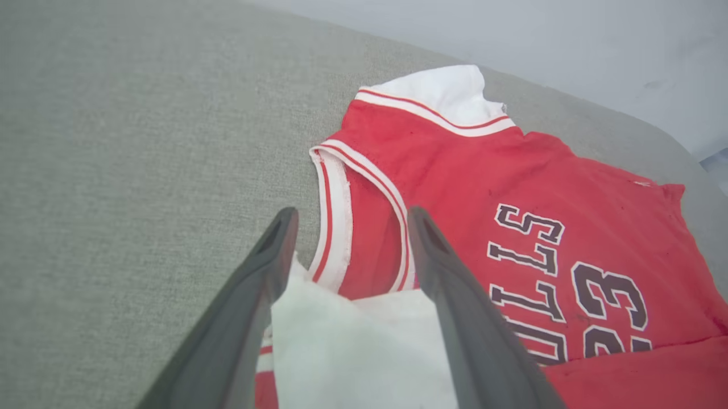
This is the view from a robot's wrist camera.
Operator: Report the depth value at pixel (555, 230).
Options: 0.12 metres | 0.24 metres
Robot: 0.24 metres
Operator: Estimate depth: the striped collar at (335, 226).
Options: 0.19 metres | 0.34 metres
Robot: 0.19 metres
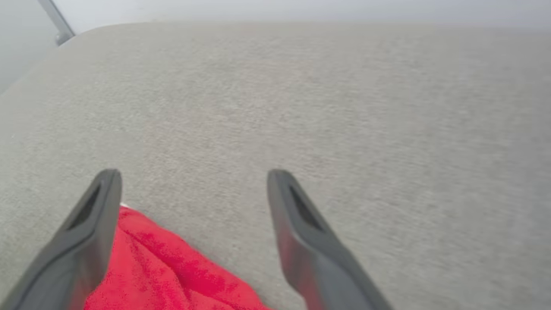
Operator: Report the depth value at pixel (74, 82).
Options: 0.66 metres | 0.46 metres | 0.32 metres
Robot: 0.46 metres
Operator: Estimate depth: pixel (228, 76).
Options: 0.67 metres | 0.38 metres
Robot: 0.38 metres
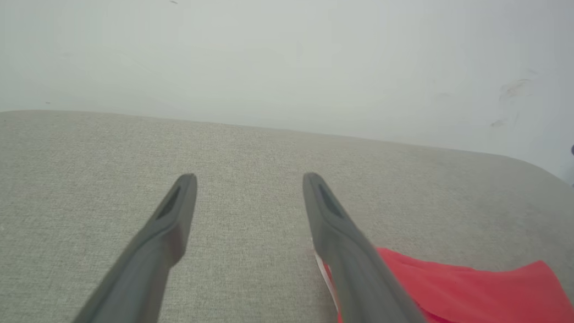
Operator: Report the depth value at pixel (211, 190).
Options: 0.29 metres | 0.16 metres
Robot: 0.29 metres
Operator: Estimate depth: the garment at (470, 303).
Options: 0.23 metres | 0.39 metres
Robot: 0.23 metres
